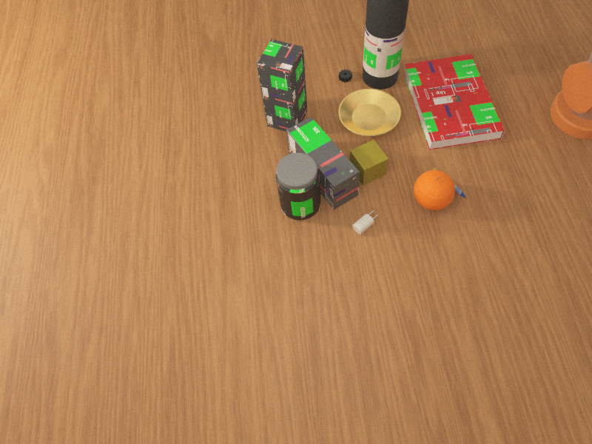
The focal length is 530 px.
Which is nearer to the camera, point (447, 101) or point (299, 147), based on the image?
point (299, 147)

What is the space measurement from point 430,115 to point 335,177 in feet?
1.00

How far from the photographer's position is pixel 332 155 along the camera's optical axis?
42.47 inches

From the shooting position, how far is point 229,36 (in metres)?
1.40

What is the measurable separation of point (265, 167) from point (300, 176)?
0.645ft

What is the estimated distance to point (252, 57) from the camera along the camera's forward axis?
1.36 metres

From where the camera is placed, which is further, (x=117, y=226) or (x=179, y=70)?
(x=179, y=70)

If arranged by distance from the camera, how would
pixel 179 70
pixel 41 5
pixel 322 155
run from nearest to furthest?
pixel 322 155 → pixel 179 70 → pixel 41 5

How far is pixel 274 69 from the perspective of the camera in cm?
106.5

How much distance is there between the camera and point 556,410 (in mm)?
897

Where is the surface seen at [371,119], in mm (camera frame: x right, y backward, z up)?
(176, -1229, 240)

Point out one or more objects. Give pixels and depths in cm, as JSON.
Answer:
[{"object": "box", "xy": [326, 160], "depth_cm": 107.2}, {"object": "jar", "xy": [298, 186], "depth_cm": 99.9}, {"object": "plate", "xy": [369, 112], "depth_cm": 124.0}]

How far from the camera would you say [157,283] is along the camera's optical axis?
3.484 feet

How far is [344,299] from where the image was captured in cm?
101.9

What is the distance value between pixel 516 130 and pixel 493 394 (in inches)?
23.52

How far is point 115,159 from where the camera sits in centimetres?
122.4

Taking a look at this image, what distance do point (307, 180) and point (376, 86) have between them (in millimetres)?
405

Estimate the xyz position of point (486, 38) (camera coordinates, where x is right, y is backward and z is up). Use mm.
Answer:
(486, -1340, 469)
